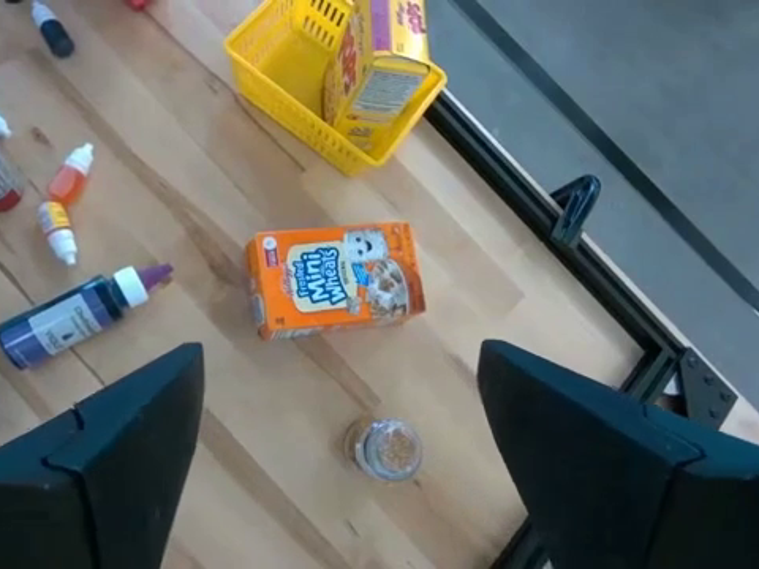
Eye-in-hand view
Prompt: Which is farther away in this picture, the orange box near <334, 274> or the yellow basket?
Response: the yellow basket

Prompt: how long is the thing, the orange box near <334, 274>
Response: ~0.125 meters

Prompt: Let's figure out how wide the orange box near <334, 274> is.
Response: ~0.075 meters

